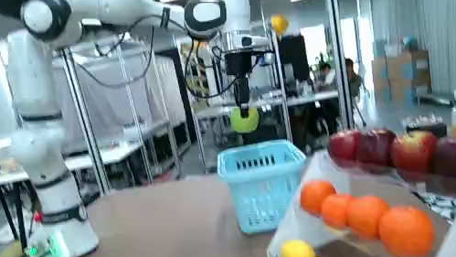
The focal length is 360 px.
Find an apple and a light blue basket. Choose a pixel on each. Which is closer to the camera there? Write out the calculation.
Apple: pixel (412, 148), depth ≈ 54.9 cm
Light blue basket: pixel (260, 173), depth ≈ 85.2 cm
Comparison: 54.9 < 85.2
Closer: apple
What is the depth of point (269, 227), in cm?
93.3
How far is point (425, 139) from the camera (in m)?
0.547
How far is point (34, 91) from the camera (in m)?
0.856
